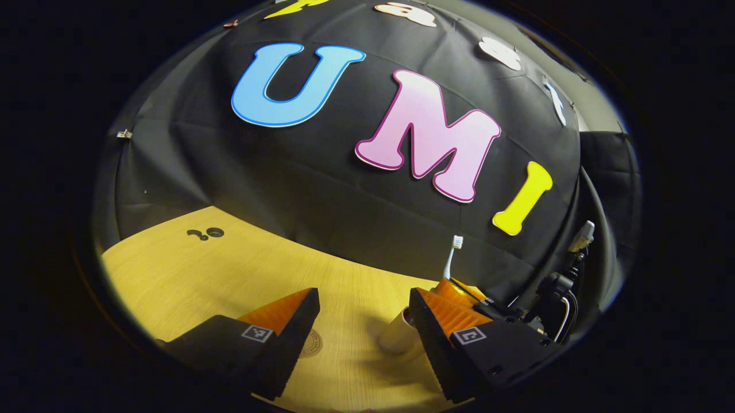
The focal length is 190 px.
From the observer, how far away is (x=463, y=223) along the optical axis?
19.70 inches

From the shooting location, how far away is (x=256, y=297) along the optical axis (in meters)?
0.262

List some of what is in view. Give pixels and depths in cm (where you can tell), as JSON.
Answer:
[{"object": "round printed coaster", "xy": [313, 345], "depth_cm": 21.0}, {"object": "wooden table", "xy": [189, 275]}, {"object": "pale cup", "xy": [395, 338], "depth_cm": 23.6}]

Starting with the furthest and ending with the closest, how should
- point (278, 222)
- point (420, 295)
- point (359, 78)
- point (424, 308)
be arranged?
point (278, 222) → point (359, 78) → point (420, 295) → point (424, 308)

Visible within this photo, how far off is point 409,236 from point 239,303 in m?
0.465

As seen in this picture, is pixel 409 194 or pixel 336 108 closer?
pixel 336 108

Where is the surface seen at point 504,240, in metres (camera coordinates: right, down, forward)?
(0.512, 0.125, 0.535)

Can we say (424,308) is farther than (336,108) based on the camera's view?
No

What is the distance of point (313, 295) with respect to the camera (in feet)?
0.426

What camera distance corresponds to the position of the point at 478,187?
45.8 cm

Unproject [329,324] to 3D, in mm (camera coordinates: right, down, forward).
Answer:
(-70, 242, 277)

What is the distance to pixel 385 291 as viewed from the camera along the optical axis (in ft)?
1.536

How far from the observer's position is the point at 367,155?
412mm

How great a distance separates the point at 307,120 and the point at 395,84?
0.242m

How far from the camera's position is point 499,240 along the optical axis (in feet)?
1.749

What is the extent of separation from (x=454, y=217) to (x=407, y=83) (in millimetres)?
441

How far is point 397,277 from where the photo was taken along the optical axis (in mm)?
570

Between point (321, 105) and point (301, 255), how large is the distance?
453 mm
